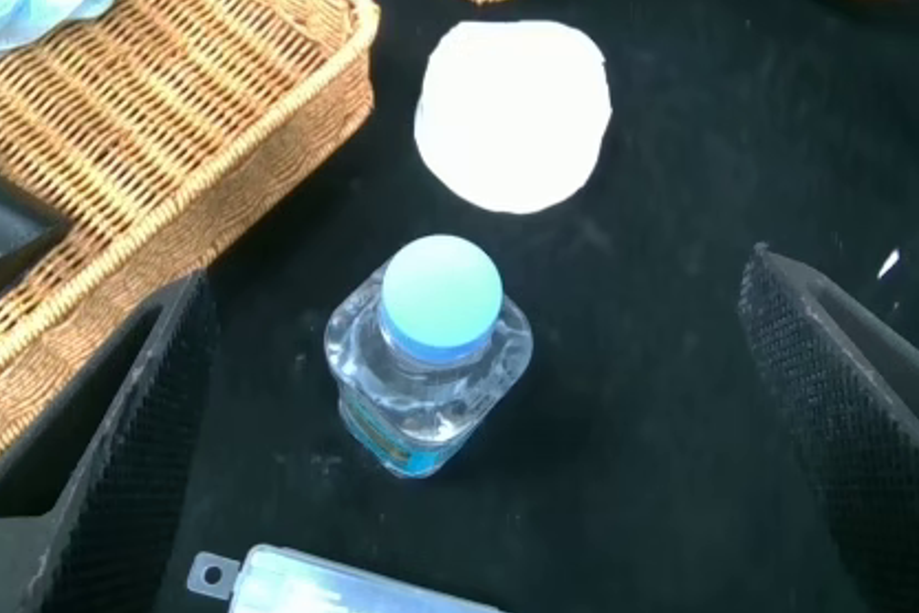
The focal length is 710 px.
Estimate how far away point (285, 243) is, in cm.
36.0
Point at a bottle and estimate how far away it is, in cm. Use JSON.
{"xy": [426, 331], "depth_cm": 18.1}
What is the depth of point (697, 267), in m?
0.373
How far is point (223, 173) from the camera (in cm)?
29.8
